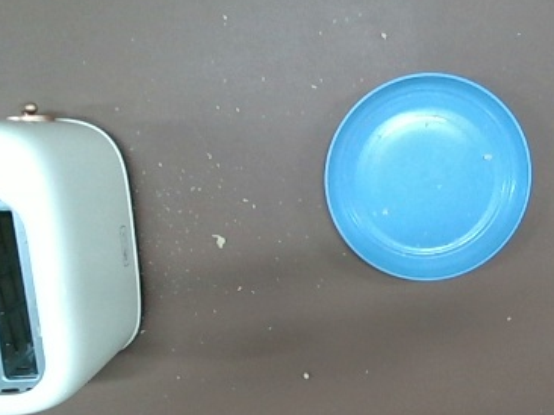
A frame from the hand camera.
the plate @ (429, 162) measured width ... 196 mm
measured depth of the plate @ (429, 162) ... 574 mm
